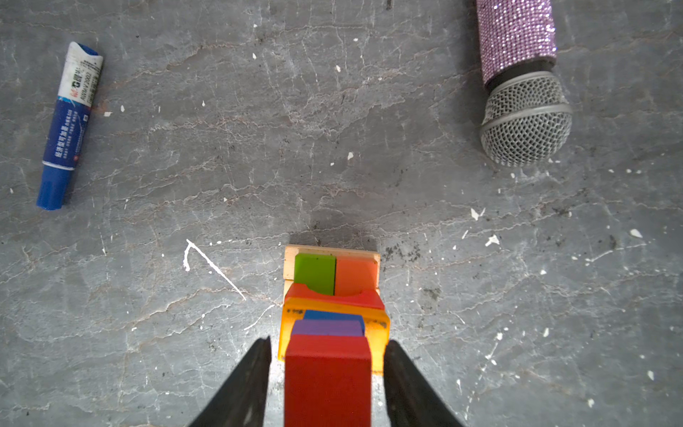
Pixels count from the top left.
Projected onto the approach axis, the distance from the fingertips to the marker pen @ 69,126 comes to 146 millimeters.
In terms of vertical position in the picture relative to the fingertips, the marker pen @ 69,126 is further up.
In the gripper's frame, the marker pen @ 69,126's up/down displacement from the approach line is 60 millimeters up.
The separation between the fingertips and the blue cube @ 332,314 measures 28 millimeters.
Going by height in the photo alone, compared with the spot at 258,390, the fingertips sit higher.
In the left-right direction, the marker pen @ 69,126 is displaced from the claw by 208 millimeters left.
